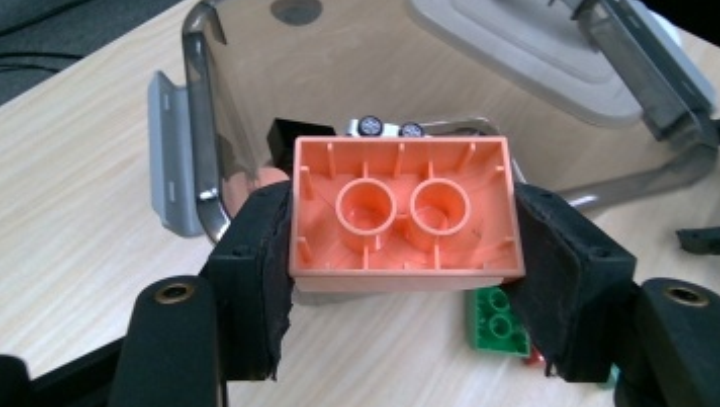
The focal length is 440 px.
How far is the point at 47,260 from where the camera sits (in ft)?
0.941

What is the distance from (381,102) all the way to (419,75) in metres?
0.035

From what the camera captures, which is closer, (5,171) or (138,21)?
(5,171)

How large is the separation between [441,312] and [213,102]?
18.9 cm

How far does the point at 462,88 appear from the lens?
36.8 cm

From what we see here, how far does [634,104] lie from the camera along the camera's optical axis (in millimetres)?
249

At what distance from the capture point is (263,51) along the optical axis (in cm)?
26.3

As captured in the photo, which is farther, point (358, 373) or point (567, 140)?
point (567, 140)

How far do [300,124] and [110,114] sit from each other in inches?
6.46

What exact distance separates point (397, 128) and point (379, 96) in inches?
1.96

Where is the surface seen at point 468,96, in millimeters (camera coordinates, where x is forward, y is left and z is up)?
(369, -92, 91)

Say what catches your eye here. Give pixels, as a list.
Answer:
- orange brick [399,213]

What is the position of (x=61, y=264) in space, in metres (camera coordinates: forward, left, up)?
(0.286, 0.195, -0.040)

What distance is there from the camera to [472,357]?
0.274 meters

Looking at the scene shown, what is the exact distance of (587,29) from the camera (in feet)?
0.869

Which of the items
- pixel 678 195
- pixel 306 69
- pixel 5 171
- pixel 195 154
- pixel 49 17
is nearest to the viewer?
pixel 195 154

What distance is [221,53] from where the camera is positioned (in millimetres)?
239

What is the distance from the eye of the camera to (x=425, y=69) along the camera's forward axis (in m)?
0.326
